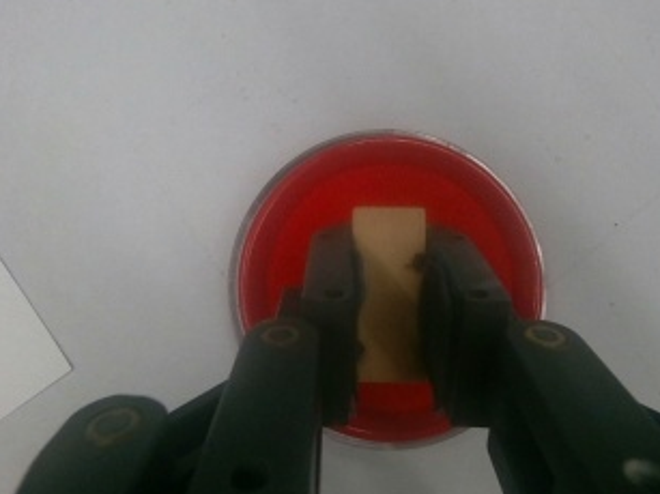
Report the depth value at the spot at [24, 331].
approximately 12.7 cm
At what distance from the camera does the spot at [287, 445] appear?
approximately 5.3 cm
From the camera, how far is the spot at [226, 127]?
approximately 13.4 cm
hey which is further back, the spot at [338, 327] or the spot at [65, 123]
the spot at [65, 123]
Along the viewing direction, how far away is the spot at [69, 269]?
approximately 12.9 cm
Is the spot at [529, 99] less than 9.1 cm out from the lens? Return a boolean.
false
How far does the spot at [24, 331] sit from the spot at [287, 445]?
approximately 10.7 cm
